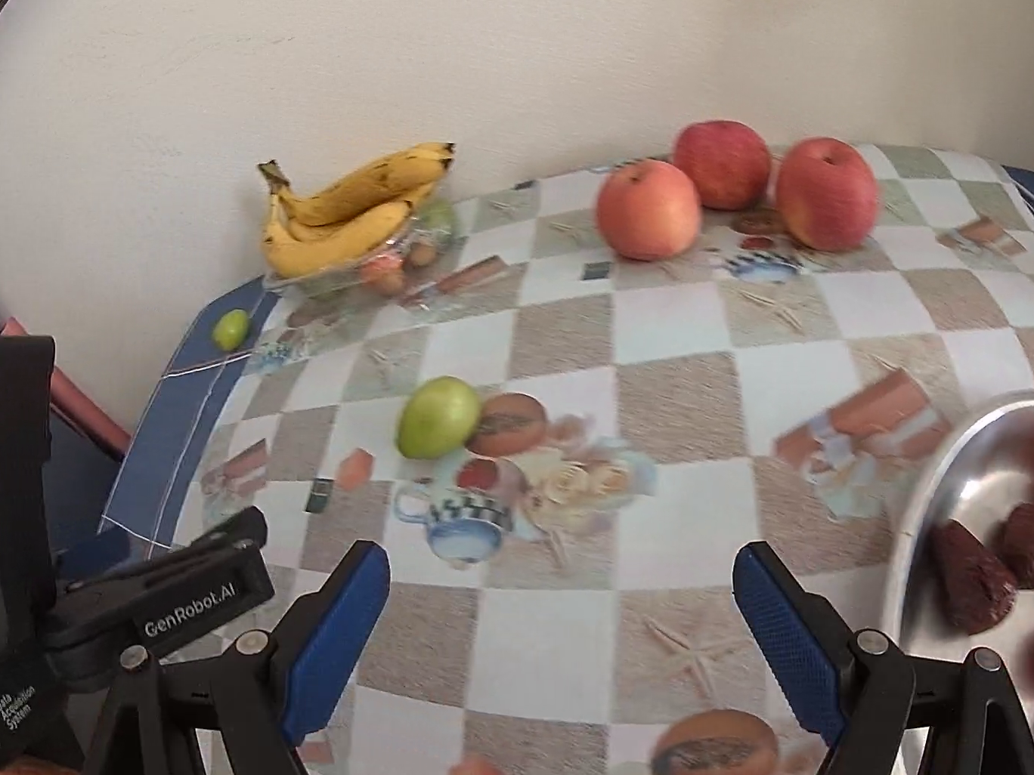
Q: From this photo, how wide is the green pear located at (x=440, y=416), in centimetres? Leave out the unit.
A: 3.9
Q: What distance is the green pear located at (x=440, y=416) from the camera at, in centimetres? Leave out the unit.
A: 24.6
